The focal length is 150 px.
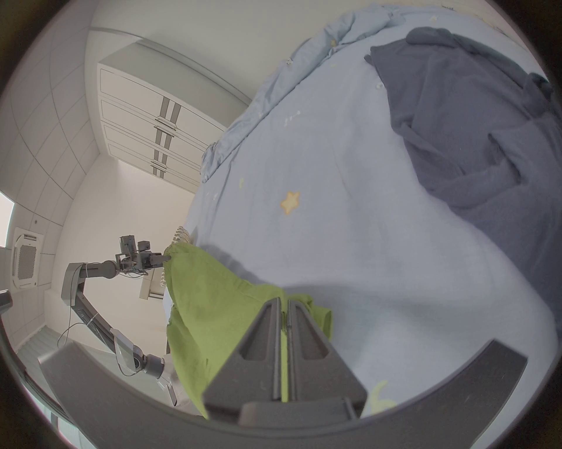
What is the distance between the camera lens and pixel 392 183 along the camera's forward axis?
10.8 centimetres

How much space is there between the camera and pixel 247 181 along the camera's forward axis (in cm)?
34.8

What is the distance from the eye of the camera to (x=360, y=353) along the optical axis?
79mm

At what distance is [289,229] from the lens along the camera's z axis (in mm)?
182

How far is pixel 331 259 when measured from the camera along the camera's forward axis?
0.128m

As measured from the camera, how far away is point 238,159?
0.503 meters

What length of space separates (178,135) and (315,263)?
5.683 feet

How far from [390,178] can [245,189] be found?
287 millimetres

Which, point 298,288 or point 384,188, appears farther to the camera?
point 298,288

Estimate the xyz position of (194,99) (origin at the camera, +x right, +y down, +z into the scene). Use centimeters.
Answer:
(-71.8, -104.0, 93.0)

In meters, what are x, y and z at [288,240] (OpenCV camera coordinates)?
(0.009, 0.018, 0.177)

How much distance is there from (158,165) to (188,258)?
6.902 feet

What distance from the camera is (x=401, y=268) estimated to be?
84mm

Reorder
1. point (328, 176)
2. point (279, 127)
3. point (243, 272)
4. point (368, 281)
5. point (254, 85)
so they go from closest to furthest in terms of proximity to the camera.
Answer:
1. point (368, 281)
2. point (328, 176)
3. point (243, 272)
4. point (279, 127)
5. point (254, 85)

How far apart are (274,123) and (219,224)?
0.317 metres

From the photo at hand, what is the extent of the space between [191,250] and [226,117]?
1.321 meters

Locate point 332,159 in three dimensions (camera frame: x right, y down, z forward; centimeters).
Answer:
(6.3, -7.9, 16.9)

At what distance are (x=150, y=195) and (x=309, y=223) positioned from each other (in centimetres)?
287.0

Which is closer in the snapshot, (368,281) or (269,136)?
(368,281)

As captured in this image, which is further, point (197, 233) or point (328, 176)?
point (197, 233)

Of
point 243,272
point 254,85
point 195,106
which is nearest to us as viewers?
point 243,272

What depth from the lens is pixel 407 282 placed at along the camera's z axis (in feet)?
0.257

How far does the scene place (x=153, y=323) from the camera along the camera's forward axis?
2177mm
